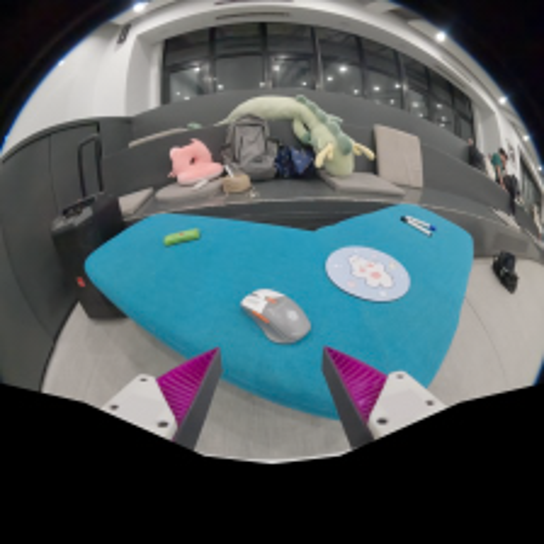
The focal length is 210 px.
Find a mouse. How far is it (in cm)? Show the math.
Position in the image: (278, 316)
Opposite edges: (262, 330), (289, 302)
Apparent span = √((289 − 262)² + (330 − 302)²) = 39 px
Actual span ≈ 6.0 cm
Depth = focal length × actual span / apparent span = 210 × 6.0 / 39 = 32.3 cm
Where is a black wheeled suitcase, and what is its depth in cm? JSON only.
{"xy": [98, 224], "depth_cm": 61.2}
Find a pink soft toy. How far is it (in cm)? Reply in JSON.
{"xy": [193, 163], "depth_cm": 117.8}
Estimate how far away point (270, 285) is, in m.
0.42
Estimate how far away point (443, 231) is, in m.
0.64
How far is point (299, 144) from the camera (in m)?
1.23
